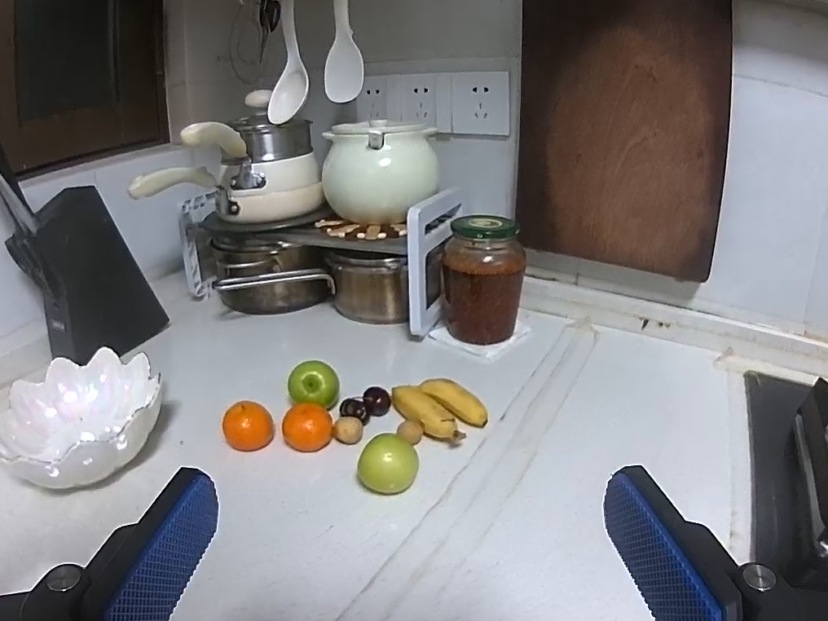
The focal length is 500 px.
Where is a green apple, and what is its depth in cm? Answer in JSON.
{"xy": [314, 383], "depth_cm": 47.2}
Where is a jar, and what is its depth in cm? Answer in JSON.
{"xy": [482, 254], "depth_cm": 56.5}
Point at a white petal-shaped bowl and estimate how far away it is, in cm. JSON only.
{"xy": [69, 430], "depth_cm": 43.6}
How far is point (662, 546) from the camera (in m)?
0.078
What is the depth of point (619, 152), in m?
0.542
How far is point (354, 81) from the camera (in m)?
0.601
